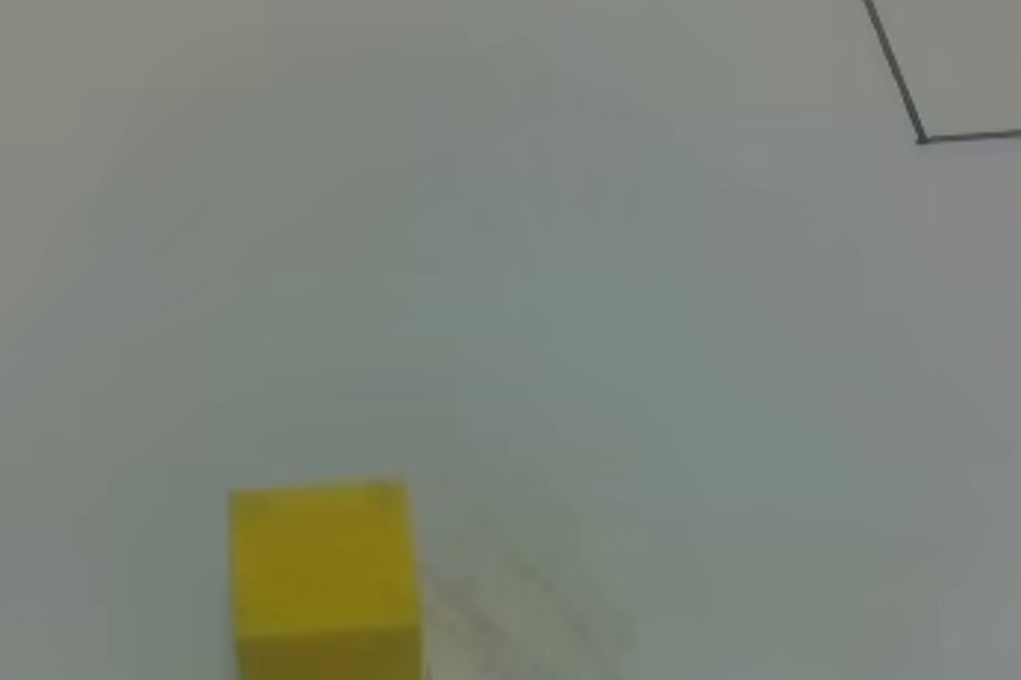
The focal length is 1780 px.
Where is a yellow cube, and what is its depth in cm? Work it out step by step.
Pixel: (328, 607)
Endpoints: (233, 616), (418, 600)
Size in the image = sqrt((418 - 233)**2 + (616 - 600)**2) = 186 px
True size ~ 3.9 cm
Distance from the camera = focal length * true size / size in the image = 1780 * 3.9 / 186 = 37.3 cm
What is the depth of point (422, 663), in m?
0.385
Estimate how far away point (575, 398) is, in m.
0.461
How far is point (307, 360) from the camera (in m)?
0.470
